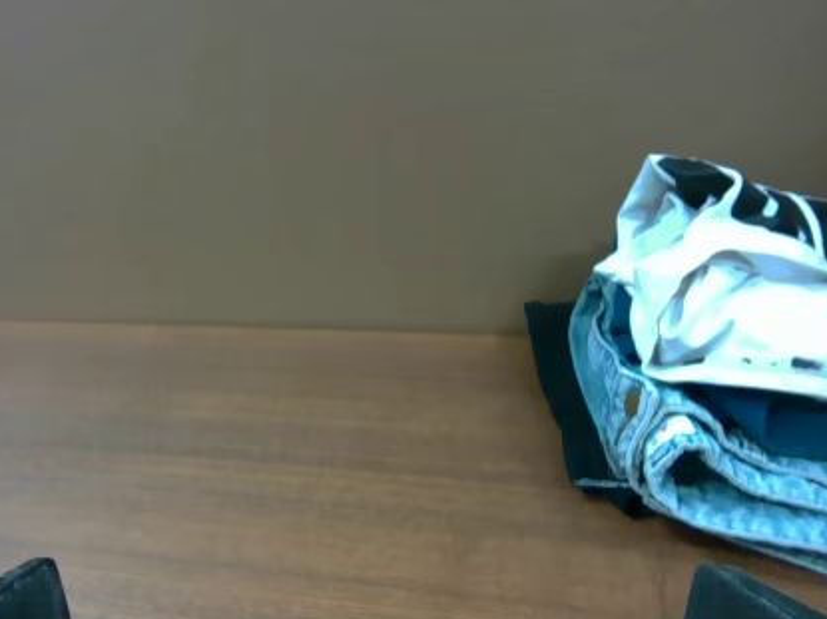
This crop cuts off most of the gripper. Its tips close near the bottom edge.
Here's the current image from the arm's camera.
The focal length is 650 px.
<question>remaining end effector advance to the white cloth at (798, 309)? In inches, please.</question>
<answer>9.9 in</answer>
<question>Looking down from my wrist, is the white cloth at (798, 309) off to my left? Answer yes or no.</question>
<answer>No</answer>
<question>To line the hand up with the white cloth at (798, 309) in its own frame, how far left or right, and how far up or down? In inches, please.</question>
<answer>8.5 in right, then 1.9 in down</answer>
